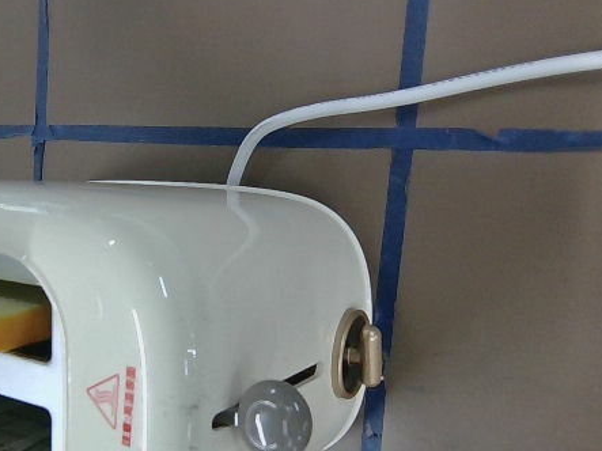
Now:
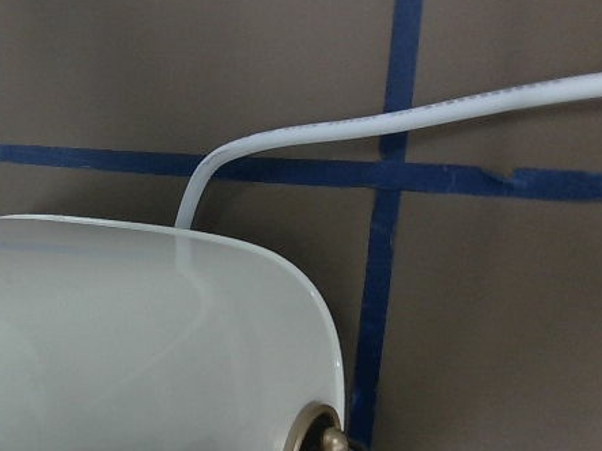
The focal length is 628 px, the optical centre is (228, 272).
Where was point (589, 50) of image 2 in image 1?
[553, 41]
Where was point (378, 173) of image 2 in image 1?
[394, 136]
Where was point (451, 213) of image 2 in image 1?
[452, 165]
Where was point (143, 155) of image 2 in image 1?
[195, 130]
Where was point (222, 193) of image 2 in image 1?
[265, 158]
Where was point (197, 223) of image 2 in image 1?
[244, 182]
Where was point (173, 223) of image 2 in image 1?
[225, 182]
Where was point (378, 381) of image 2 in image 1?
[395, 300]
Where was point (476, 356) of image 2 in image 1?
[472, 274]
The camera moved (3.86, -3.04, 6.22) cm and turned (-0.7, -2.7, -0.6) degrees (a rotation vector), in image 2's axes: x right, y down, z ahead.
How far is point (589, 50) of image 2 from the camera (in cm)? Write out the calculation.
Match in image 1: (553, 41)
Lens distortion: small
Without the rotation = (553, 41) rotated by (0.7, 2.7, 0.6) degrees = (596, 30)
Shift in y = 30 - 50 = -20 px
Pixels from centre = 30 - 272 = -242 px
Depth = (focal length × move down - pixels from centre × move ahead) / shift = (628 × (-3.04) - (-242) × 6.22) / (-20) = (-1909.12 - (-1505.24)) / (-20) = -403.88 / (-20) = 20.2 cm
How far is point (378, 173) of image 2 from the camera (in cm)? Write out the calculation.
Match in image 1: (394, 136)
Lens distortion: small
Without the rotation = (394, 136) rotated by (0.7, 2.7, 0.6) degrees = (428, 128)
Shift in x = 428 - 378 = 50 px
Pixels from centre = 428 - 228 = 200 px
Depth = (focal length × move right - pixels from centre × move ahead) / shift = (628 × 3.86 - 200 × 6.22) / 50 = (2424.08 - 1244) / 50 = 1180.08 / 50 = 23.6 cm
